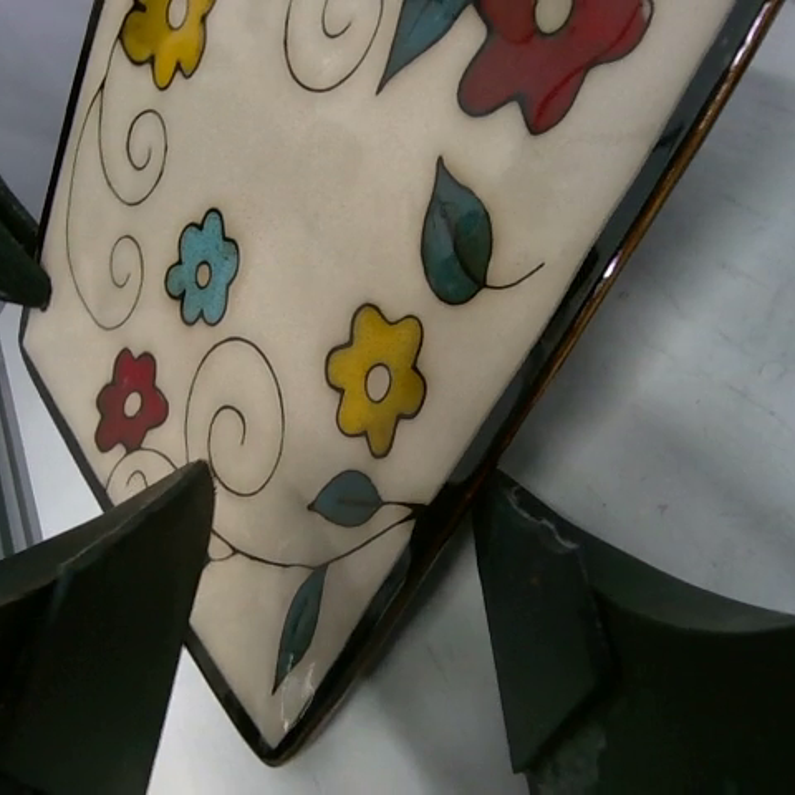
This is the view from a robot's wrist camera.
sideways offset of the cream floral plate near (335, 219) from fingertips ... 0.3 centimeters to the left
